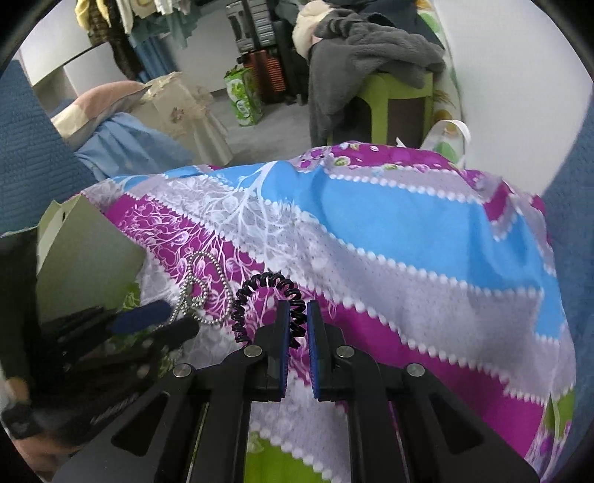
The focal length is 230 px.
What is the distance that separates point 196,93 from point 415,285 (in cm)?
82.3

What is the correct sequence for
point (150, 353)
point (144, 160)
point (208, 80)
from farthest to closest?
1. point (208, 80)
2. point (144, 160)
3. point (150, 353)

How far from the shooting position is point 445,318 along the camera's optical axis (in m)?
0.132

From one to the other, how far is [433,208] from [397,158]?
0.247ft

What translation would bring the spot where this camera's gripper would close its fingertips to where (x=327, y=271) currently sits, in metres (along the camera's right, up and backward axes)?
(0.022, 0.021, -0.027)

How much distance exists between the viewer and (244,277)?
0.185 meters

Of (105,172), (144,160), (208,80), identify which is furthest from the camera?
(208,80)

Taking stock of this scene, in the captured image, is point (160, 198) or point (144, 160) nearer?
point (160, 198)

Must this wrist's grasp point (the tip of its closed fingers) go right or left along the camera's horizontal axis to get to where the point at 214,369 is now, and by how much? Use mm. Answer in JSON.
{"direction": "left", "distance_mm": 29}

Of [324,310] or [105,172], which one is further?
[105,172]

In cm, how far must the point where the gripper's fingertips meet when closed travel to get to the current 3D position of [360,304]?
4.2

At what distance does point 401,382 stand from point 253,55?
5.262 feet

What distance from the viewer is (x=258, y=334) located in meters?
0.092

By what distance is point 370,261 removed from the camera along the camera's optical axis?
17.0 centimetres

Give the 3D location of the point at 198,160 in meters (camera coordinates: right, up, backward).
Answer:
(-0.321, 0.291, -0.676)

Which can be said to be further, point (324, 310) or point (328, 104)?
point (328, 104)

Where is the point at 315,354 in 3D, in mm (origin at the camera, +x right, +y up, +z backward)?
(8, -40, -78)

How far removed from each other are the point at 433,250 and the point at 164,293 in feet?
0.767

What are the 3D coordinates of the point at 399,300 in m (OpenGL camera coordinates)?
(0.075, -0.038, -0.149)

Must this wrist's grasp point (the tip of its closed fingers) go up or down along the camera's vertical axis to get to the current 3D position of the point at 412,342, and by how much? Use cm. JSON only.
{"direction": "down", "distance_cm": 2.8}

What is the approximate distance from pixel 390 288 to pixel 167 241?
220 mm

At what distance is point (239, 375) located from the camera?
65 millimetres

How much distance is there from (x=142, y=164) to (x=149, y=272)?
414 mm

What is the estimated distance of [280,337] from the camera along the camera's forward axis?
0.088 metres

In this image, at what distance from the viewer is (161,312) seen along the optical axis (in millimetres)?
165

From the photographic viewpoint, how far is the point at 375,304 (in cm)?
14.2

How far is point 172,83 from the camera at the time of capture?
496mm
